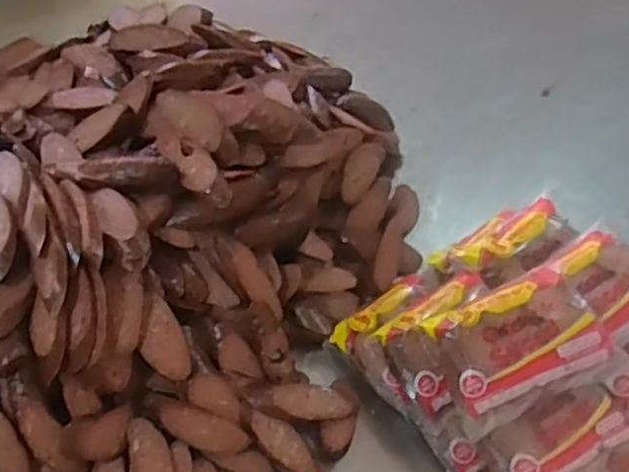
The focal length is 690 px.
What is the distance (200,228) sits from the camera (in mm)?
645

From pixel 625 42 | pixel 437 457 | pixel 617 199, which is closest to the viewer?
pixel 437 457

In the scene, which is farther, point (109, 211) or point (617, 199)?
point (617, 199)

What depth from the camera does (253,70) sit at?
810 millimetres

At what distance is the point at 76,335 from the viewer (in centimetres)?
55.9

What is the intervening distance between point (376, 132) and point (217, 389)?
37.1cm

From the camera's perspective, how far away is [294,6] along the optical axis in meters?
1.040

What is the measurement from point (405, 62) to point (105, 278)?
1.877ft

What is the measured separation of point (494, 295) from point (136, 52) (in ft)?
1.484

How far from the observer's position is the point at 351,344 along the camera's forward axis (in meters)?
0.700

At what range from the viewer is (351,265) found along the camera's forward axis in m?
0.781

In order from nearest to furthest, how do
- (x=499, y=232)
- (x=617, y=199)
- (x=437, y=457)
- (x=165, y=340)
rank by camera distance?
(x=165, y=340), (x=437, y=457), (x=499, y=232), (x=617, y=199)

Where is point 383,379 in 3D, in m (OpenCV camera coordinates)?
(0.065, 0.142, 0.683)

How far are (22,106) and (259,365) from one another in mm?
369

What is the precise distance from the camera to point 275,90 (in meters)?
0.766

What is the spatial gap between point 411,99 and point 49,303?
0.576 metres

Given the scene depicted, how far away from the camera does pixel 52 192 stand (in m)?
0.601

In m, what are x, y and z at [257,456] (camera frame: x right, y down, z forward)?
(-0.053, 0.207, 0.624)

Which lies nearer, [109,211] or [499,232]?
[109,211]

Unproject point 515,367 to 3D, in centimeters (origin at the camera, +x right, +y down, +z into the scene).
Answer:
(16.6, 11.6, 61.7)

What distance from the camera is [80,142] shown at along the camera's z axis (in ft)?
2.263

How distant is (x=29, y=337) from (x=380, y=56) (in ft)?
2.082

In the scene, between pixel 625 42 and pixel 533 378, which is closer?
pixel 533 378
